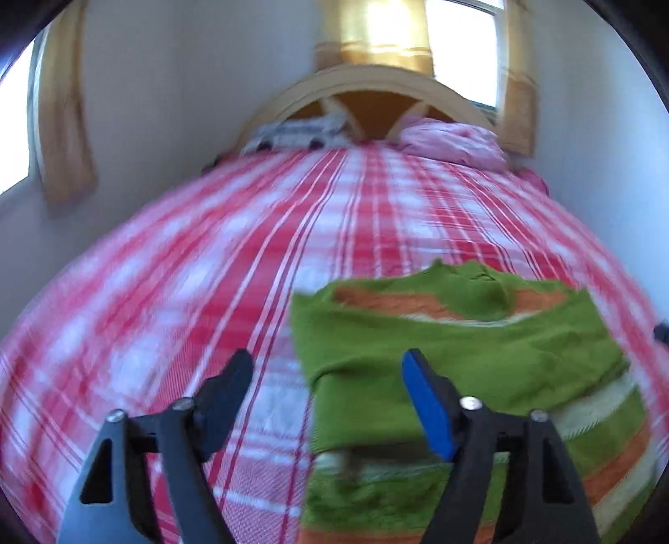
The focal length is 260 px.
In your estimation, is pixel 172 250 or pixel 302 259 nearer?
pixel 302 259

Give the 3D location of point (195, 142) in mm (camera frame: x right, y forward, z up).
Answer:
(-1017, 1571, 1116)

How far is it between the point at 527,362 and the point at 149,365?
0.370m

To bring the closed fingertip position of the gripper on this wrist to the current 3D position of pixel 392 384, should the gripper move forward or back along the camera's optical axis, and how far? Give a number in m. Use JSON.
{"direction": "forward", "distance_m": 0.041}

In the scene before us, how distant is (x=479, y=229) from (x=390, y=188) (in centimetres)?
27.3

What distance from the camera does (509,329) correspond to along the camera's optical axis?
221mm

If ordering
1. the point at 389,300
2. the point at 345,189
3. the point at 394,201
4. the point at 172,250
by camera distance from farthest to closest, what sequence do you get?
the point at 345,189, the point at 394,201, the point at 172,250, the point at 389,300

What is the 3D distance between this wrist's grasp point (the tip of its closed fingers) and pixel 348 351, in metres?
0.070

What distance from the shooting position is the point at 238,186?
0.697 metres

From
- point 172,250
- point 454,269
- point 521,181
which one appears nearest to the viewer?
point 454,269

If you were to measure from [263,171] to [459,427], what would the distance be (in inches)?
36.95

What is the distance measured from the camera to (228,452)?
15.2cm

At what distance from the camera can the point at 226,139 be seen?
5.076 ft

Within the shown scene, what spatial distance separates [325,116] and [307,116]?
12.4 cm

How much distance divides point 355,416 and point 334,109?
5.422ft

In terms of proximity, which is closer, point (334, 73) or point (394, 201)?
point (394, 201)

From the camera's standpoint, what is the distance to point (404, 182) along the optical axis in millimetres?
672

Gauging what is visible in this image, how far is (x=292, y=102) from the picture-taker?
131.9 cm

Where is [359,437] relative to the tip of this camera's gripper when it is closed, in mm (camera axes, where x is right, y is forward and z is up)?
(21, 7, -59)

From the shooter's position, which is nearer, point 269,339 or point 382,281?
point 269,339

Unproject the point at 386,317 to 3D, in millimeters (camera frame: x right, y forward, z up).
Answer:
(57, 240, -30)

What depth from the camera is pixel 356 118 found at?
4.358ft

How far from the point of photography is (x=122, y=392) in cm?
17.9

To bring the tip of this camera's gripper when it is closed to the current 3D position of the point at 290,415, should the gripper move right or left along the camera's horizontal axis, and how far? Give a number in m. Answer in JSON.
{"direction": "left", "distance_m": 0.028}

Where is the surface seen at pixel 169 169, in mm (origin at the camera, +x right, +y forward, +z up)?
(-1145, 1471, 850)

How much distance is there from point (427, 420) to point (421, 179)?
772mm

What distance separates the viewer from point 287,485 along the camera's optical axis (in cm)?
13.5
